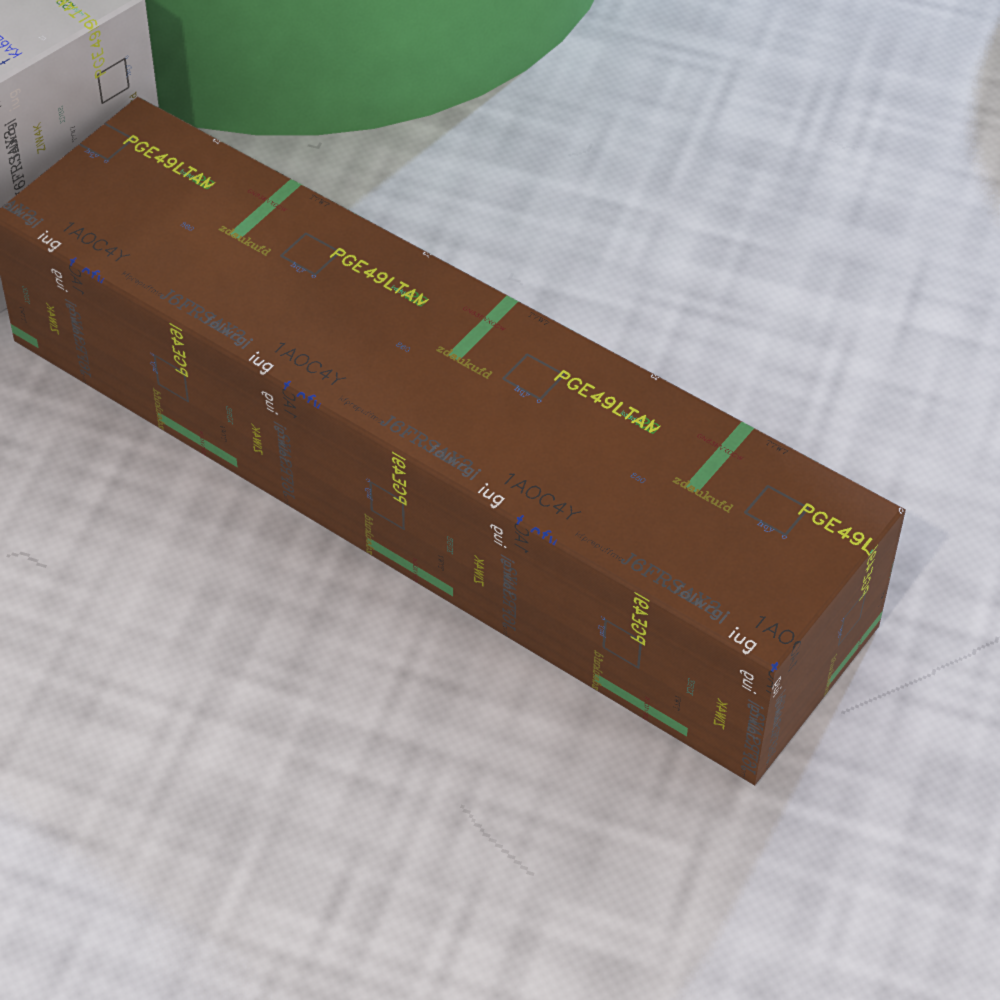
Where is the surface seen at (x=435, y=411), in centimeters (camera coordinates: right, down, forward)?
(-1.3, -1.7, 48.1)

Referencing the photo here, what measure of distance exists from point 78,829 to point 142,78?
17.2 centimetres

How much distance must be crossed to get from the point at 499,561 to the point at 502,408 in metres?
0.03

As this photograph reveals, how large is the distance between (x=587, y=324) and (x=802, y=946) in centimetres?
16.1

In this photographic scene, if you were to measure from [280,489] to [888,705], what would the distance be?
13.4 centimetres

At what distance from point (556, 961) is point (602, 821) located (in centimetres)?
3.1

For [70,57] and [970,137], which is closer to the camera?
[70,57]

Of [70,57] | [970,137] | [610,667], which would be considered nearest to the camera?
[610,667]

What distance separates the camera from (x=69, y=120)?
0.53 meters

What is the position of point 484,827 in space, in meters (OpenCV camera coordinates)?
(-0.003, 0.063, 0.468)

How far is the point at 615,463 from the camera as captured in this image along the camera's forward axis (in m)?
0.47

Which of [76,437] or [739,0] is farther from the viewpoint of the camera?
[739,0]

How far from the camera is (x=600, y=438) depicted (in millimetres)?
477

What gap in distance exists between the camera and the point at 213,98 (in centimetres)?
58.1

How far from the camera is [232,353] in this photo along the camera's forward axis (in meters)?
0.49

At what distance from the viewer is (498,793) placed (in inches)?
18.62

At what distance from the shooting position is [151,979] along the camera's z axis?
447 mm

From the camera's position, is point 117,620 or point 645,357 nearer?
point 117,620

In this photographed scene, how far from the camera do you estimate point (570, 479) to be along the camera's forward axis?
471 millimetres

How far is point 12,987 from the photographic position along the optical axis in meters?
0.45

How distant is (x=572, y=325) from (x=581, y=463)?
84mm

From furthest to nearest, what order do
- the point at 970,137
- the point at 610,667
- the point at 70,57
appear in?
the point at 970,137 → the point at 70,57 → the point at 610,667

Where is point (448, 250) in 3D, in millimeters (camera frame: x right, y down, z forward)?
(-12, -58, 565)
